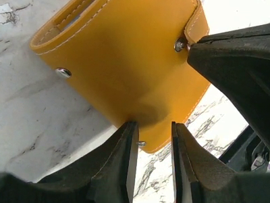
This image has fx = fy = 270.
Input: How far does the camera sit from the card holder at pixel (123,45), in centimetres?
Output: About 12.0 cm.
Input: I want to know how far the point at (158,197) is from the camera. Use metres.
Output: About 0.227 m.
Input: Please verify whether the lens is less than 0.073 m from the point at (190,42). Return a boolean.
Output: False
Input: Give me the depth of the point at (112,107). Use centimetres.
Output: About 13.8 cm.
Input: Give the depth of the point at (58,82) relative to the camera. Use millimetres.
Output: About 129 mm.
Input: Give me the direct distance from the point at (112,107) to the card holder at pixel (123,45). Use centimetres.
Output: About 3.4 cm.
